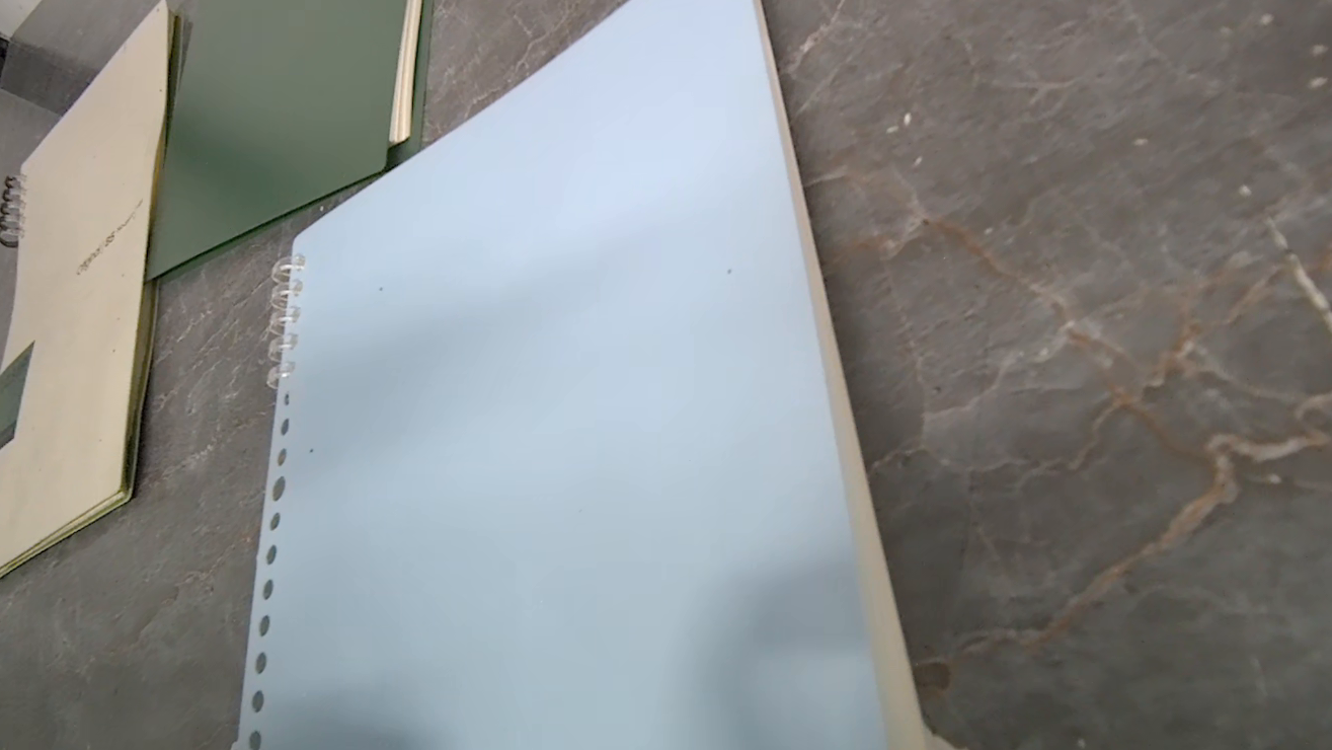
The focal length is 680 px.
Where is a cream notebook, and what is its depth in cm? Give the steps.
Position in the image: (60, 434)
Endpoints: (29, 557), (122, 46)
Size in pixels = sqrt((122 - 29)^2 + (557 - 46)^2) = 519 px
True size ≈ 26.9 cm
Depth = focal length * true size / size in pixels = 680 * 26.9 / 519 = 35.2 cm
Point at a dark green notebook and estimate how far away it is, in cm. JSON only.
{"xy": [289, 122], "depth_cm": 27.8}
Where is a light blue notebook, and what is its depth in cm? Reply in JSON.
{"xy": [572, 582], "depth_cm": 15.2}
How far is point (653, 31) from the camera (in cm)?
17.9
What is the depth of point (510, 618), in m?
0.159
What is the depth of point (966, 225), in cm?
13.2
